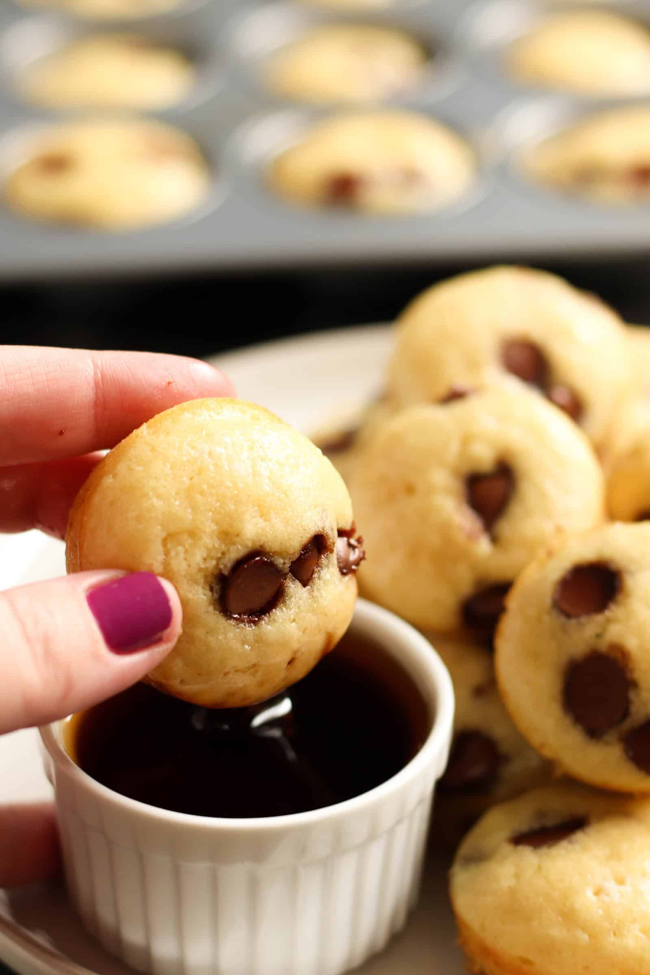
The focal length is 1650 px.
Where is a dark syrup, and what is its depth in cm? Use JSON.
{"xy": [258, 742], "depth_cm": 22.4}
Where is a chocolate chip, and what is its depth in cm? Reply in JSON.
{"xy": [596, 692], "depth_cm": 21.6}
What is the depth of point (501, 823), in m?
0.23
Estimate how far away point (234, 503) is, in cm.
19.3
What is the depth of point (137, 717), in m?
0.23
